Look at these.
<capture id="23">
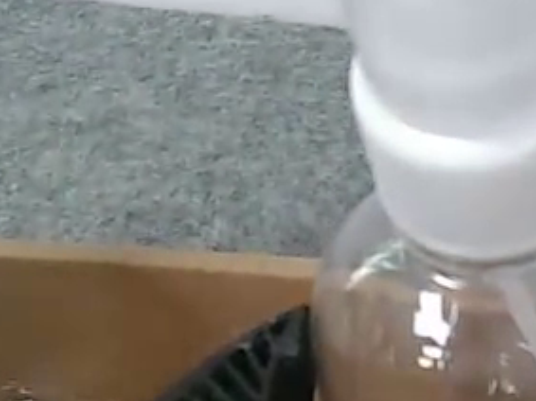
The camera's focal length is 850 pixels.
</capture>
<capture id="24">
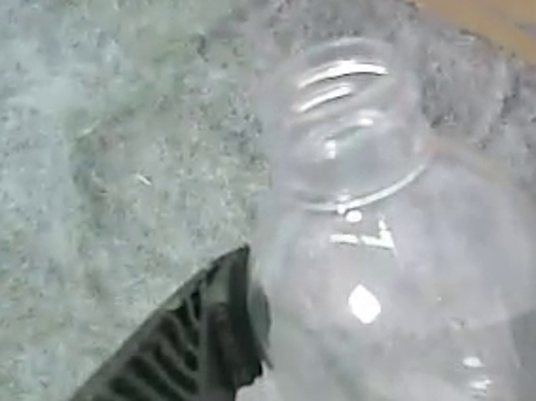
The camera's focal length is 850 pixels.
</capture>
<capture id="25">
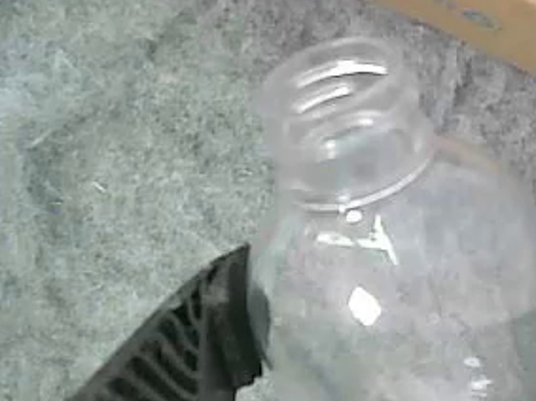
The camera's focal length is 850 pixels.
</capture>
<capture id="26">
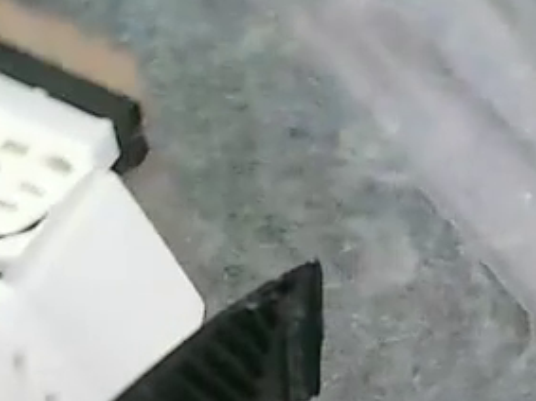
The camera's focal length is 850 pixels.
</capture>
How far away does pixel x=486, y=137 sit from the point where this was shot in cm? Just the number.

19.7

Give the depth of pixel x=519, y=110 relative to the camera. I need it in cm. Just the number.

19.2

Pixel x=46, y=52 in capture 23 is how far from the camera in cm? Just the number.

33.0

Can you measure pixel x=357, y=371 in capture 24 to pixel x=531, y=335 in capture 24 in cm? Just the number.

2.6

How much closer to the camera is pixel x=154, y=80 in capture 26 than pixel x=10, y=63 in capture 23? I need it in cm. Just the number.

12.2

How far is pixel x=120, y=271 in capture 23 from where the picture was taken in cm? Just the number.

17.4

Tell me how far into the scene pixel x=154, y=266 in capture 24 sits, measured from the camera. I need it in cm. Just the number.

22.5

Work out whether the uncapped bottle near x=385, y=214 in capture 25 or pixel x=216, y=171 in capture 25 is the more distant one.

pixel x=216, y=171 in capture 25

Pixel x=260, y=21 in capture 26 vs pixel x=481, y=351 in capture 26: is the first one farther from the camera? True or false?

false

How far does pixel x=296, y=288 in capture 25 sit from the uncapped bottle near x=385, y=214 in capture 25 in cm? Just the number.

1.7

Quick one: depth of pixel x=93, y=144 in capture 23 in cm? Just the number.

28.6

